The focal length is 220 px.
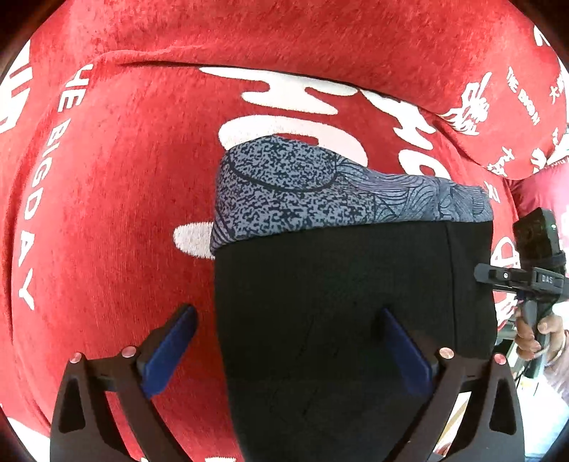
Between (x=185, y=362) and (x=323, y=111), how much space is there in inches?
9.94

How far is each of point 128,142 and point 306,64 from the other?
19.6 centimetres

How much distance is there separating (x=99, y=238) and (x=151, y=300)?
5.9 centimetres

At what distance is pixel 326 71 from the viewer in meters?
0.192

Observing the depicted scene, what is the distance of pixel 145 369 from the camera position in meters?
0.060

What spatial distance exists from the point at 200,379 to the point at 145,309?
0.056 m

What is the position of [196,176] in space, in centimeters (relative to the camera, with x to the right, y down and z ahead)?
(-6.3, -4.6, 14.2)

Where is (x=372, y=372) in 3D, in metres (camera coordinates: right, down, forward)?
(0.056, 0.085, 0.115)

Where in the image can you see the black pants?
[341,302]

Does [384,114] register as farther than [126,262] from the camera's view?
Yes

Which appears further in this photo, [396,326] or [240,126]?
[240,126]

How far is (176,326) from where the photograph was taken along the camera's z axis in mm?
89

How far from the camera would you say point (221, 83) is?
0.172 m

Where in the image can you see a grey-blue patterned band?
(320,188)

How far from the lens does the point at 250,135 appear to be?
164 mm

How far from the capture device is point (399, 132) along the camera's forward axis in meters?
0.245

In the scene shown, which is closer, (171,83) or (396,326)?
(396,326)

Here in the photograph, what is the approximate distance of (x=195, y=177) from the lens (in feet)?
0.465

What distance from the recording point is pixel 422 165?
247 mm

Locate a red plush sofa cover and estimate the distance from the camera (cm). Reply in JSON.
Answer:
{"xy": [142, 178], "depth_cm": 12.9}
